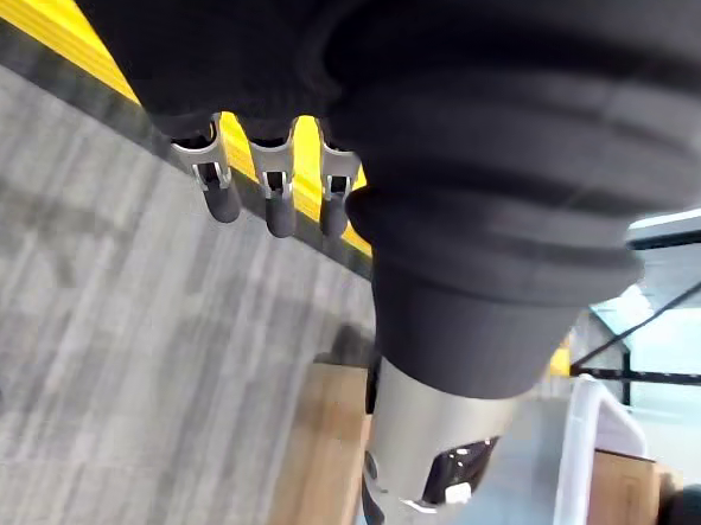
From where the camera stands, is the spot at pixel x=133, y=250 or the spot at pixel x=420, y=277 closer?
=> spot at pixel x=420, y=277
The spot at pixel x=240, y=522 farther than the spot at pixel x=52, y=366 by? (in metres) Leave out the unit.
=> 0.14
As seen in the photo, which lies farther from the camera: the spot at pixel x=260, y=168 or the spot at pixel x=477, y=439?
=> spot at pixel x=260, y=168
